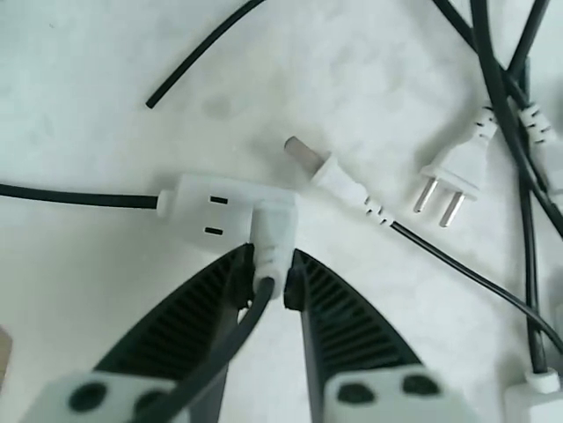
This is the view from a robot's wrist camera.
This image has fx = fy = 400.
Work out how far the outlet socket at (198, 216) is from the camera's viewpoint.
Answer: Roughly 6.4 inches.
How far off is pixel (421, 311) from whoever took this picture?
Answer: Roughly 6.8 inches.
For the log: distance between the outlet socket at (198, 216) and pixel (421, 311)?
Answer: Roughly 4.1 inches.
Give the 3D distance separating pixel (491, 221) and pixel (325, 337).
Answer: Roughly 4.5 inches.
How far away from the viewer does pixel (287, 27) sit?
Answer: Roughly 6.7 inches.
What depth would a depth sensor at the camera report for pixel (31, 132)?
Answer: Roughly 6.6 inches.
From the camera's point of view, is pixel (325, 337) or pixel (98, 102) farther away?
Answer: Pixel (98, 102).
